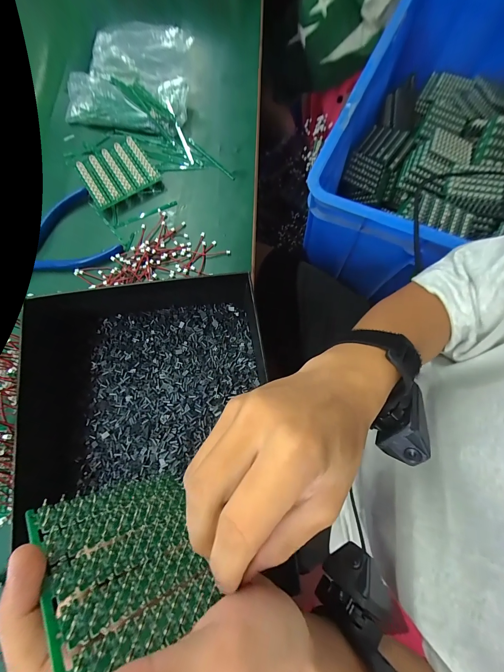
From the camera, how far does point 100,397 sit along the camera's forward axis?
24.9 cm

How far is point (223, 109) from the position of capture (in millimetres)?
408

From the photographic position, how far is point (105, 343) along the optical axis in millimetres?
264

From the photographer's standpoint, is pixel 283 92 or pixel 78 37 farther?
pixel 283 92

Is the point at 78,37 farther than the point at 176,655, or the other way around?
the point at 78,37

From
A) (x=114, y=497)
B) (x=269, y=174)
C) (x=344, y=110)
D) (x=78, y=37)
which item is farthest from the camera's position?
(x=269, y=174)

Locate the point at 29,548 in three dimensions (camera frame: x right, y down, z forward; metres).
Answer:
(-0.096, 0.091, 0.119)

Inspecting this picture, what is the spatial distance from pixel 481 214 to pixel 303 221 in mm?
350

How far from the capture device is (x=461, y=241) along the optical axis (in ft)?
1.202

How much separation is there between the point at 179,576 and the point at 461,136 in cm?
86.6

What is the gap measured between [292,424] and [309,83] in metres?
1.164

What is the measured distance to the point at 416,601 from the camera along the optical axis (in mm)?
223

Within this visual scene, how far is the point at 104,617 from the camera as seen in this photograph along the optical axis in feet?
0.361

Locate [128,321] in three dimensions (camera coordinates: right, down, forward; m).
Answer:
(-0.120, -0.014, 0.270)

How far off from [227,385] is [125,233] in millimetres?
240

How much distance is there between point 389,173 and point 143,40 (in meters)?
0.529

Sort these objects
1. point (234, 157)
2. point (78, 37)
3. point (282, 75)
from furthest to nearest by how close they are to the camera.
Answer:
point (282, 75) > point (78, 37) > point (234, 157)

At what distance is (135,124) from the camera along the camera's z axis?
381mm

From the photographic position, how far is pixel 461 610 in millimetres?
201

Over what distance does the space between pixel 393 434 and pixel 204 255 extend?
10.47 inches

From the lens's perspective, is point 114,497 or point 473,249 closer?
point 114,497

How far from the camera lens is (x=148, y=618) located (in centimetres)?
11.4

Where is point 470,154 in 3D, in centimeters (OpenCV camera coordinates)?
(44.5, -36.8, 56.3)
